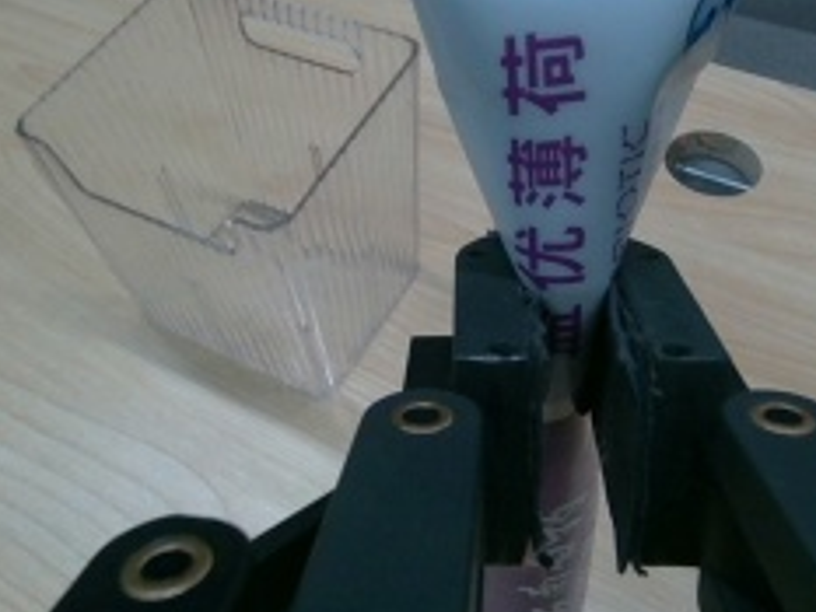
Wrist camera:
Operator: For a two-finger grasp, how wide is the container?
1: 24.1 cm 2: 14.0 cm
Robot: 2
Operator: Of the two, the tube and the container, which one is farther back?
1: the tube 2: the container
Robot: 2
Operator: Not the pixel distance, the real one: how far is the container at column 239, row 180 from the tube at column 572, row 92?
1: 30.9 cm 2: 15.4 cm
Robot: 1
